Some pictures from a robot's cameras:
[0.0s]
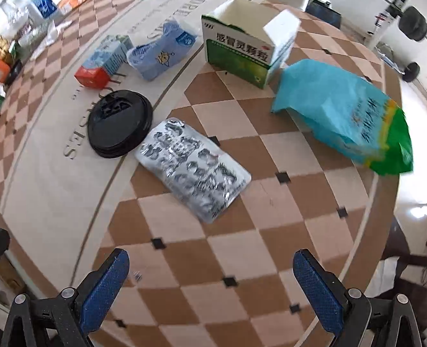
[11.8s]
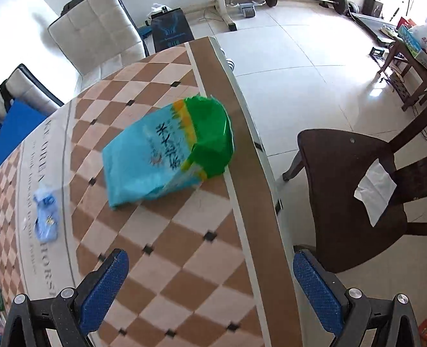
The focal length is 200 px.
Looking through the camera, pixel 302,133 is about 584 mm away.
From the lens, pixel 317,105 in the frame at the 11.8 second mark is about 1060 mm away.
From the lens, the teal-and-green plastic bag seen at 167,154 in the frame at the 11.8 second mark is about 219 mm away.
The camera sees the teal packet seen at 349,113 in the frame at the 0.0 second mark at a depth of 163 mm.
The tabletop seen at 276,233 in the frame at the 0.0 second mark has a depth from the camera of 189 mm.
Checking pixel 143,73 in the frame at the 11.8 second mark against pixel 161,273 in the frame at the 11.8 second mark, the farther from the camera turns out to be pixel 143,73 in the frame at the 11.8 second mark.
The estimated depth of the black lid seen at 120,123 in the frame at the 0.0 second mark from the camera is 207 mm.
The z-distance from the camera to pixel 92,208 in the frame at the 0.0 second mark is 201 mm.
